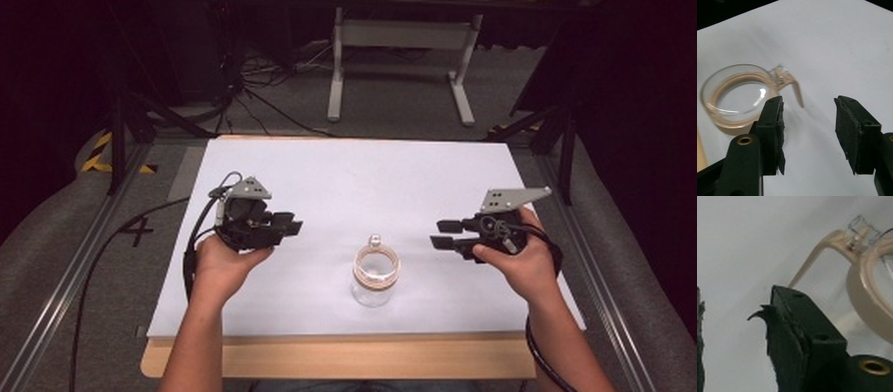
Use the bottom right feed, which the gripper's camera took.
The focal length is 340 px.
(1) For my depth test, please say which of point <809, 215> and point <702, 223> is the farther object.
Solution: That's point <809, 215>.
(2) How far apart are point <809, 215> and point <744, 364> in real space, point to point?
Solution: Somewhere around 20.3cm.
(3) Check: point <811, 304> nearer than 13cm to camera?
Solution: Yep.
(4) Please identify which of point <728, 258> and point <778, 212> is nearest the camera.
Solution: Should be point <728, 258>.
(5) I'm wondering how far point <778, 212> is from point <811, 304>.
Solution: It comes to 29.5cm.
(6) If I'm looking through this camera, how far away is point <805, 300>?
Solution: Around 10.1cm.
